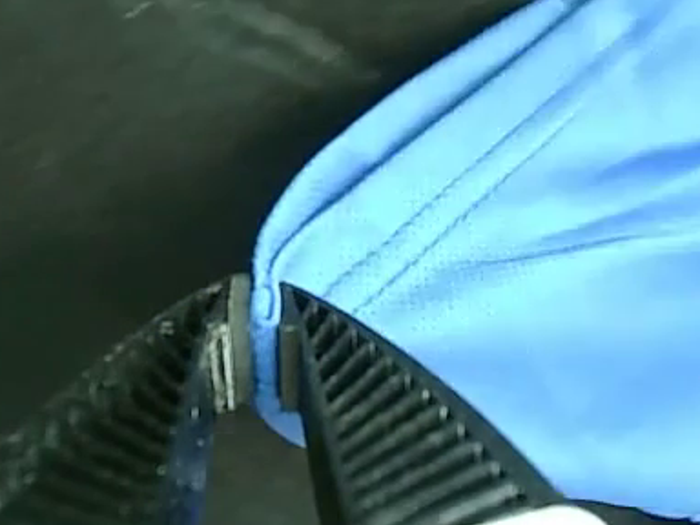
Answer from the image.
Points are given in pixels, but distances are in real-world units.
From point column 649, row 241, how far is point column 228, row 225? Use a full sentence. Measured in 3D, the distance from point column 649, row 241 to point column 228, row 225 is 99 mm.
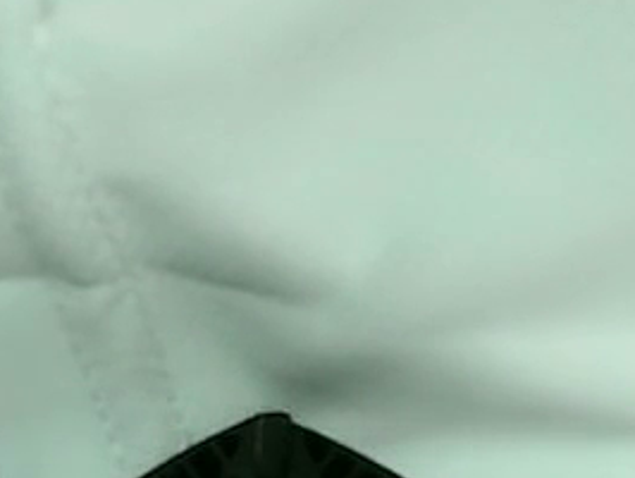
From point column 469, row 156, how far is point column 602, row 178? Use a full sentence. Measured in 3D, the distance from point column 469, row 156 to point column 602, row 178 is 18 mm.
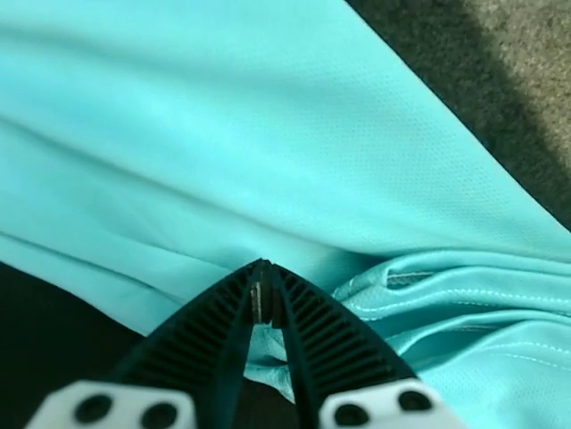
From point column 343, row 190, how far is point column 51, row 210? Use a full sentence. Measured in 3D, the distance from point column 343, row 190 to point column 51, row 210 is 122 mm.
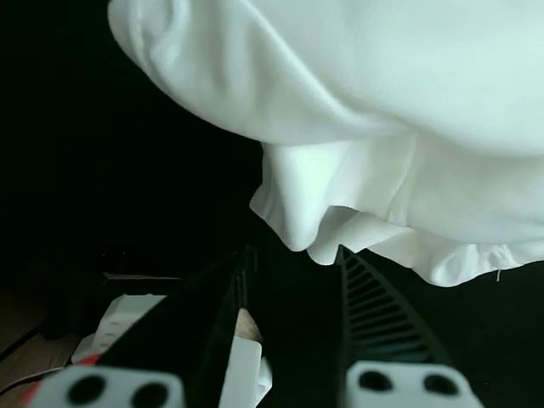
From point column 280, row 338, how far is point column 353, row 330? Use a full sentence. Measured in 3D, the distance from point column 280, row 338 to point column 353, row 330 is 116 mm.
